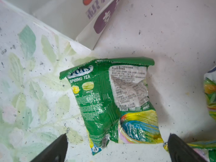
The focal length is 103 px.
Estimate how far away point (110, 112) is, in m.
0.139
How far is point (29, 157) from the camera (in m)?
0.219
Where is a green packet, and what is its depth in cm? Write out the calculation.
Pixel: (108, 95)
Edge pixels: (105, 59), (119, 143)
Size in pixels = √((119 - 105)² + (143 - 59)²) = 85 px
True size ≈ 12.3 cm
Distance = focal length · true size / size in pixels = 103 · 12.3 / 85 = 14.9 cm
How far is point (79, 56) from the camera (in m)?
0.178
